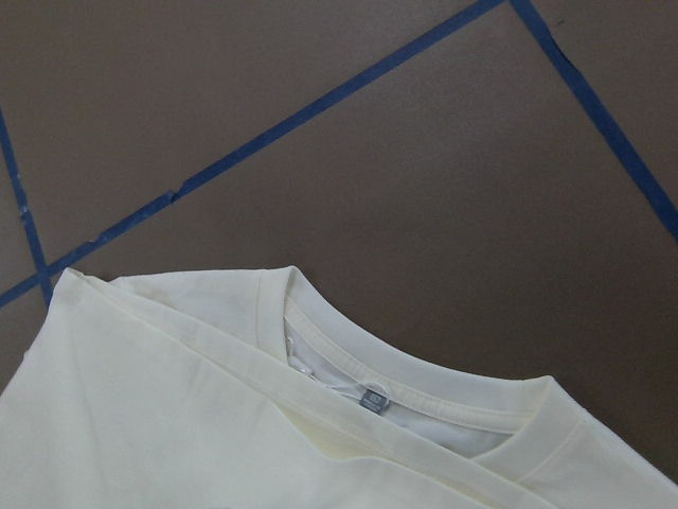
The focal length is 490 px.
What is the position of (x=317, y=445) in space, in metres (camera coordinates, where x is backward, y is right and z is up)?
(-0.295, -0.014, -0.116)

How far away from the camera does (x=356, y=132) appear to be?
32.6 centimetres

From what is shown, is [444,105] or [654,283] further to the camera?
[444,105]

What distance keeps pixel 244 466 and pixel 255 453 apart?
0.036ft

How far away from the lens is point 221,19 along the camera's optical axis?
37.6 centimetres

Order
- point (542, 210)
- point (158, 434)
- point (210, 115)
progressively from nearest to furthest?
point (542, 210), point (158, 434), point (210, 115)

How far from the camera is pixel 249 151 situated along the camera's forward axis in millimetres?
348

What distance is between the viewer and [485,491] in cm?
26.6

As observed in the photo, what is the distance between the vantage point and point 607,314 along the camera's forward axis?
0.866 ft

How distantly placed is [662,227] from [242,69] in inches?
11.51

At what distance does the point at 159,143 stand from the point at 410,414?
26.6cm

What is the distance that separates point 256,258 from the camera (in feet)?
1.087

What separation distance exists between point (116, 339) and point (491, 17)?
13.18 inches

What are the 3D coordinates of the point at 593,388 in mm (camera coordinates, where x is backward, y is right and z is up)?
(-260, 135, -72)

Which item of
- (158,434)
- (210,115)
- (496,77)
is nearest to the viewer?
(496,77)

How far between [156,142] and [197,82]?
0.056 meters

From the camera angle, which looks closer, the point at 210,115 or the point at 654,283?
the point at 654,283

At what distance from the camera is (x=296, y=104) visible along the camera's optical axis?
0.344 metres

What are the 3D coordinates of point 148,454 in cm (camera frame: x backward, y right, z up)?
(-32.7, -12.8, -13.5)

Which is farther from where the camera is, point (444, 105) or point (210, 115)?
point (210, 115)

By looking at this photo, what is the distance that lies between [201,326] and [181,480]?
99mm

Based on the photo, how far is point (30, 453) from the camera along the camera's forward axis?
0.355m

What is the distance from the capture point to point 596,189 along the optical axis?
0.907ft
